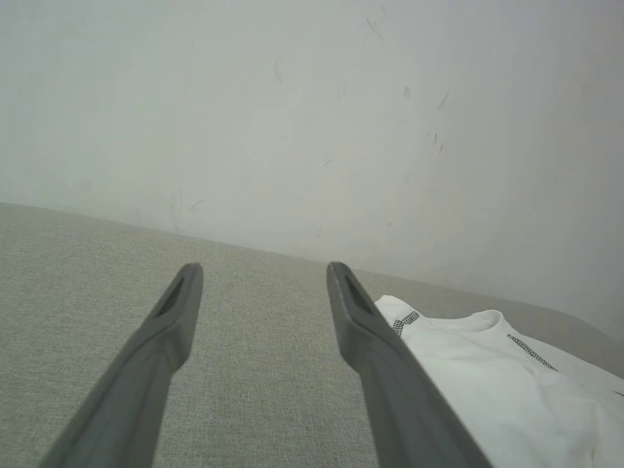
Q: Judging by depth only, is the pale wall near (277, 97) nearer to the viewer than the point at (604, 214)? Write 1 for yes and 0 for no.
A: 1
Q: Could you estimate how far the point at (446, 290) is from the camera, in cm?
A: 51.4 centimeters
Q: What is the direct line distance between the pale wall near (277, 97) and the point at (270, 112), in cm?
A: 2.4 centimeters
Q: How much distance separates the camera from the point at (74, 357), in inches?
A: 7.7 inches
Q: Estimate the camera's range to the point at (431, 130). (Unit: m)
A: 0.546 meters
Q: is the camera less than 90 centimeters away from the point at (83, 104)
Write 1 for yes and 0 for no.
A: 1
